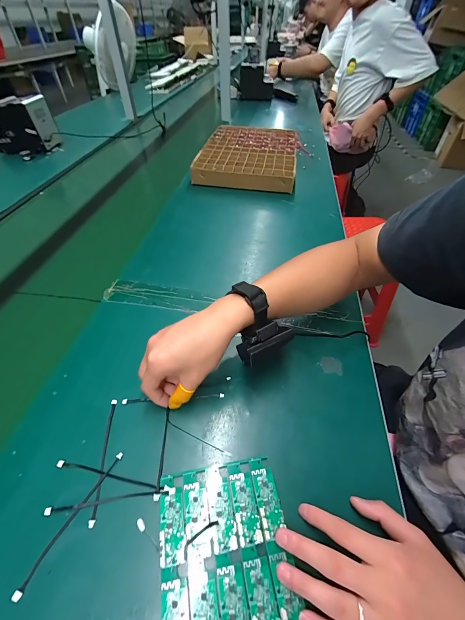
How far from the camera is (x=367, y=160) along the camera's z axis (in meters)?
1.51

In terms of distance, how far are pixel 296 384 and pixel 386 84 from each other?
4.859ft

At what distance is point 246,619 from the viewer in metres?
0.23

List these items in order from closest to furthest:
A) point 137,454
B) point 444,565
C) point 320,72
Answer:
point 444,565 → point 137,454 → point 320,72

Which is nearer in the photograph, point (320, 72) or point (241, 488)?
point (241, 488)

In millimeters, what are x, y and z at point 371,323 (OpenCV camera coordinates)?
(594, 57, 1175)

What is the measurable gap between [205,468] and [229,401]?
0.271ft

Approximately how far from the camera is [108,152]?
1.15 metres

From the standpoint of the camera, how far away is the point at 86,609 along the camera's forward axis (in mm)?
234

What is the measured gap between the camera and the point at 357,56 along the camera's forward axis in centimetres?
117.5

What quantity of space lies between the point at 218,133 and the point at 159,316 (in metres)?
0.80

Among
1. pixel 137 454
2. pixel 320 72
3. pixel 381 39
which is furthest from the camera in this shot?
pixel 320 72

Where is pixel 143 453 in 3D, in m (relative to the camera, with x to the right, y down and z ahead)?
(-0.101, 0.163, 0.312)

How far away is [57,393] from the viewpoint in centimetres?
35.7

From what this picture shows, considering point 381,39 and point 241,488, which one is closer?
point 241,488

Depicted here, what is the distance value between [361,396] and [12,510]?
1.343ft

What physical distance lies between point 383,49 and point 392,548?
1.61m

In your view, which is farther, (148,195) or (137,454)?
(148,195)

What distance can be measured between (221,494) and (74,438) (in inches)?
7.18

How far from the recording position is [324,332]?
0.44 meters

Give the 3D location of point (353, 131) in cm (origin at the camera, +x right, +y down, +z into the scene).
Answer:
(57.3, -84.9, 130.5)

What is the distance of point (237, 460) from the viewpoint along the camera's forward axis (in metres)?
0.31

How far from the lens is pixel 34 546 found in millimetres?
258
